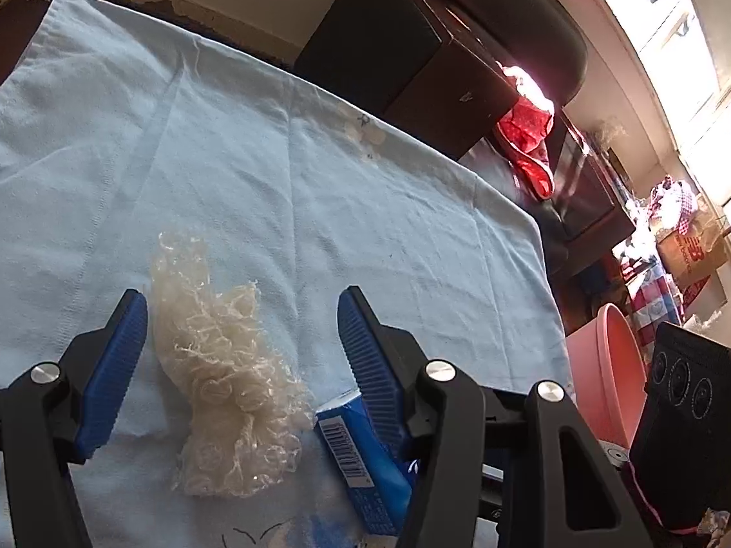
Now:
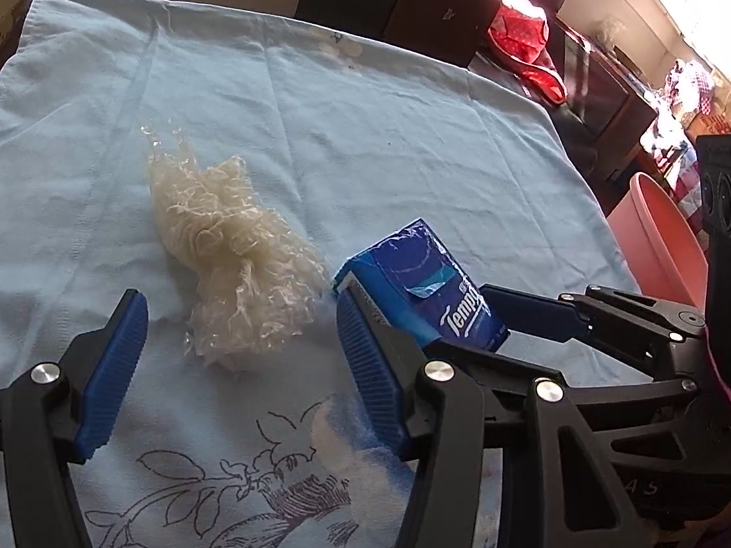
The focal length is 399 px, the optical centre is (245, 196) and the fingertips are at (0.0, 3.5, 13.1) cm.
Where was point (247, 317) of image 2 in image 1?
[241, 471]
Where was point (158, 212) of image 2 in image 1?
[159, 328]
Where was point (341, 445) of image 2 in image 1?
out of view
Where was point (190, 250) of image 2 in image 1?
[192, 388]
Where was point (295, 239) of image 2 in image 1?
[295, 391]
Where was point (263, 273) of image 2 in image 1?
[263, 430]
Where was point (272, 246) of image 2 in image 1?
[277, 405]
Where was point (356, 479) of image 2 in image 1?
out of view
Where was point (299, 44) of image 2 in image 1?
[324, 119]
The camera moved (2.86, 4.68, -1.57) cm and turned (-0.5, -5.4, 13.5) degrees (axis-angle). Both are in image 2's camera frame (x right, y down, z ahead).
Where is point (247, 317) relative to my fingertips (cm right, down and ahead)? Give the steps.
Match in image 1: (241, 471)
Lens distortion: too large to triangulate
Depth ≈ 12.5 cm
Right of the camera = (x − centre x) × depth ÷ focal length = (247 − 245) × 12.5 ÷ 399 = 0.1 cm
Down from the camera = (y − centre y) × depth ÷ focal length = (317 − 196) × 12.5 ÷ 399 = 3.8 cm
From the fingertips = (right, down, depth) − fingertips = (0.1, 3.8, 12.5) − (0.0, 3.5, 13.1) = (0.1, 0.3, -0.6) cm
Between the fingers? yes
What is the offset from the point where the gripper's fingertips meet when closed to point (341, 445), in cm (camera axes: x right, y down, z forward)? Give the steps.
Match in image 1: out of view, so can't triangulate
Depth ≈ 12.5 cm
Right of the camera ≈ 3.6 cm
Down from the camera ≈ 9.4 cm
From the fingertips = (right, down, depth) − fingertips = (3.6, 9.4, 12.5) − (0.0, 3.5, 13.1) = (3.6, 5.9, -0.6) cm
Between the fingers? no
